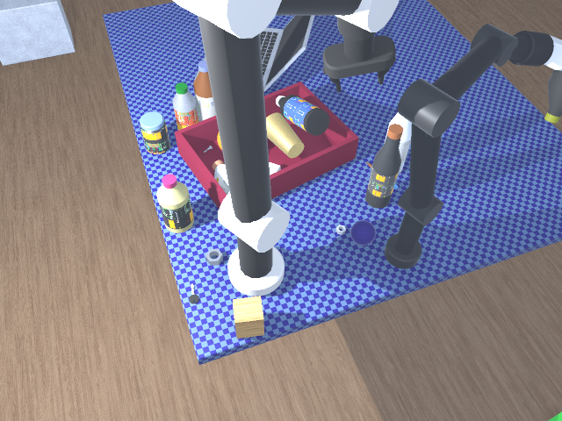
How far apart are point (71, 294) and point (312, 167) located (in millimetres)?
1121

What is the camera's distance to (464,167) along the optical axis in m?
1.294

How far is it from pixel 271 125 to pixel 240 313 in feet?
1.717

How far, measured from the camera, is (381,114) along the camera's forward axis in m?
1.413

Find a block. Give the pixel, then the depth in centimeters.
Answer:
(248, 317), 95.0 centimeters

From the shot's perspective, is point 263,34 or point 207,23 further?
point 263,34

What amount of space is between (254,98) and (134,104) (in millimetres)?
866

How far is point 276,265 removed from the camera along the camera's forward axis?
1.064 metres

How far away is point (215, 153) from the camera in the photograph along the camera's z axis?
130.6 cm

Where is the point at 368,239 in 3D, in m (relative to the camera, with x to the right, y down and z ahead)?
(0.192, 0.063, 1.103)

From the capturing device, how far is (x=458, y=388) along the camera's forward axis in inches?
64.83

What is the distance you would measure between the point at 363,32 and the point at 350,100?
0.649m

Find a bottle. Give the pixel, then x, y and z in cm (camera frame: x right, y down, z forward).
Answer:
(175, 204), at (-22.6, -1.2, 107.3)

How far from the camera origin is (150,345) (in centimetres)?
172.2

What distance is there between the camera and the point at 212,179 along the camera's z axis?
1.157 m

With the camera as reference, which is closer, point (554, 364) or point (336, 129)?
point (336, 129)

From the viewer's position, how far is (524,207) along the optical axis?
1215 mm

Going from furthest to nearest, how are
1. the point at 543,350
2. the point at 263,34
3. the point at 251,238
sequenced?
the point at 543,350 > the point at 263,34 > the point at 251,238

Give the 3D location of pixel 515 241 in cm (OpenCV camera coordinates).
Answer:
(54.0, 7.2, 115.3)
